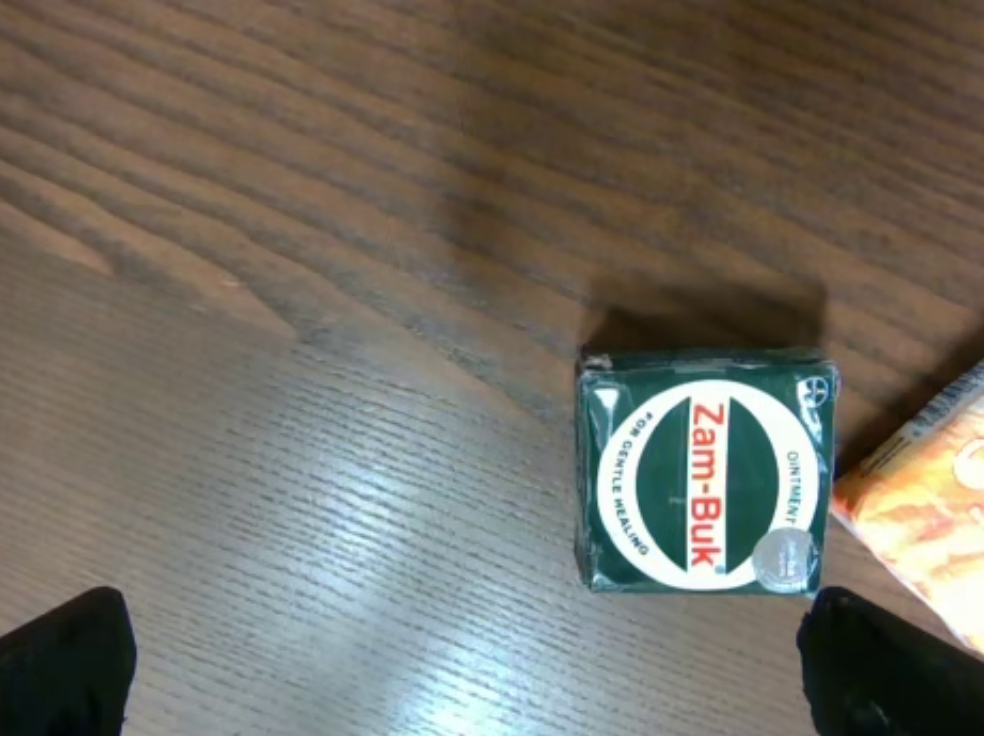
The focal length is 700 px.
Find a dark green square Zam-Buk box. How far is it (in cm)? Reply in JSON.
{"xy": [703, 423], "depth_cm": 17.2}
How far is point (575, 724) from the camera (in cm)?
22.0
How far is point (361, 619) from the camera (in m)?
0.222
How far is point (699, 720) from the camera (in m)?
0.216
